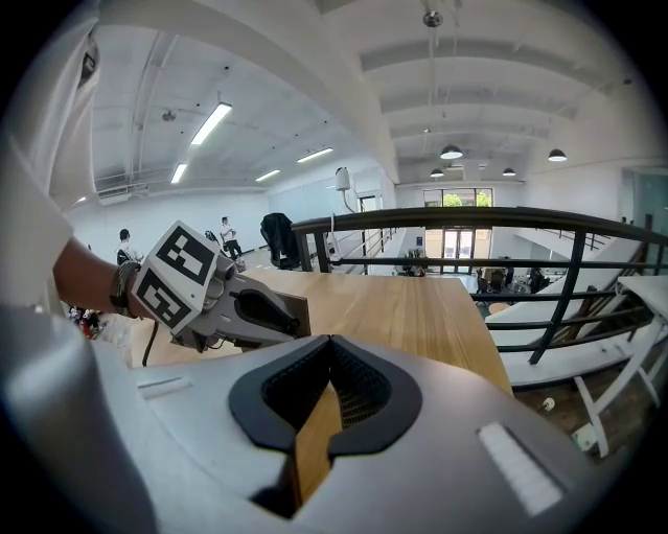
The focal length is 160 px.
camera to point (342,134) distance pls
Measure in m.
It's roughly 3.903 metres from the lens.
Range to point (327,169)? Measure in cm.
471.2 centimetres.
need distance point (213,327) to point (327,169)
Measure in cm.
That's roughly 563.0 centimetres.
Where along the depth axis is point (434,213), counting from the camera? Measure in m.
It's 0.558 metres away.
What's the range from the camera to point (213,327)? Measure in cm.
It's about 13.7 centimetres away.
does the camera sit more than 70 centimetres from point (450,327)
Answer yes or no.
no
